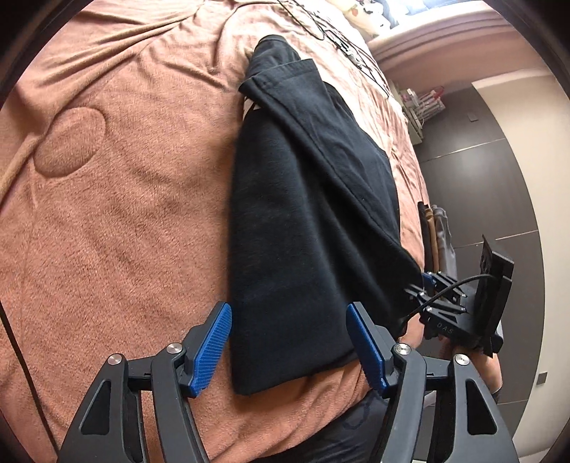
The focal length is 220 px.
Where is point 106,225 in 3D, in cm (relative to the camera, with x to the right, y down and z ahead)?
(-9.5, -1.1, 8.6)

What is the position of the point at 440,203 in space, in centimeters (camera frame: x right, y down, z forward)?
(108.5, -30.4, 126.0)

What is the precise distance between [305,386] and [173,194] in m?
0.16

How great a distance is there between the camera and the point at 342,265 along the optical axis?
0.592 ft

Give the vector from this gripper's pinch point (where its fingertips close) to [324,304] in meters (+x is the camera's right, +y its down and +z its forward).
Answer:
(0.026, 0.005, 0.015)

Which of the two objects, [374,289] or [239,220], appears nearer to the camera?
[239,220]

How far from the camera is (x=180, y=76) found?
123 millimetres

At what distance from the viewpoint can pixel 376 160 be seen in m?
0.32

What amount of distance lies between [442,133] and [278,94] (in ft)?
5.90

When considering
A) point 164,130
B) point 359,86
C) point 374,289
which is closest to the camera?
point 164,130

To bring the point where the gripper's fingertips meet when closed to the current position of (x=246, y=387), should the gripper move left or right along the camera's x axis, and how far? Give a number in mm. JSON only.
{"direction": "left", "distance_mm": 24}

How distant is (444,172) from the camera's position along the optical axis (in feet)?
4.05

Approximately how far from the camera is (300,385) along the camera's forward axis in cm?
14.4

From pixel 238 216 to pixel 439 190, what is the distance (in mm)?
1642

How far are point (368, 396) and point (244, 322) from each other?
0.22 m

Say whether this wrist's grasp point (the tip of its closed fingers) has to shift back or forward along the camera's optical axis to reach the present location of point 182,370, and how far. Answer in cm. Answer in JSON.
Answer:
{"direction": "back", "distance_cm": 6.6}

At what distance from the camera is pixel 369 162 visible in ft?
0.95

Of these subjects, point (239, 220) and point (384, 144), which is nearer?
point (239, 220)

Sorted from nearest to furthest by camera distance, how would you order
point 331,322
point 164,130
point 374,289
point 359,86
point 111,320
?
point 111,320 < point 164,130 < point 331,322 < point 374,289 < point 359,86

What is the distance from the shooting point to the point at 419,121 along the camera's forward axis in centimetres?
123.2

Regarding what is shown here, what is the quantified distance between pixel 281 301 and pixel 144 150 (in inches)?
4.97

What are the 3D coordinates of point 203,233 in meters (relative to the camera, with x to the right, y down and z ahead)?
(-0.050, -0.007, 0.126)

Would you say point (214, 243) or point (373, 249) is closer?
point (214, 243)

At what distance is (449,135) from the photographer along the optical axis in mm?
1184

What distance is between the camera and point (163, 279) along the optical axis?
0.10 m

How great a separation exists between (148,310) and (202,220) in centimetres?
6.3

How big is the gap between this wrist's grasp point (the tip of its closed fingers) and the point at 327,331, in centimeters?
4.1
